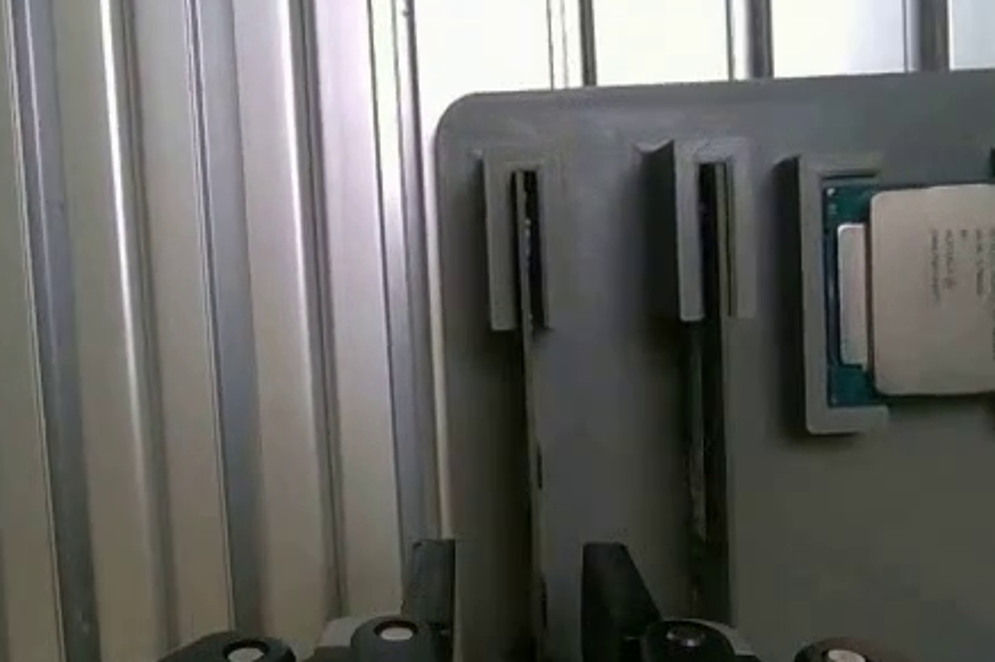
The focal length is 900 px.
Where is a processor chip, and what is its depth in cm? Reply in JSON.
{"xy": [959, 253], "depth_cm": 17.9}
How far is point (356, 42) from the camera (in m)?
0.199
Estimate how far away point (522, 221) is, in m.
0.167
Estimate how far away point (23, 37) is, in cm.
20.0
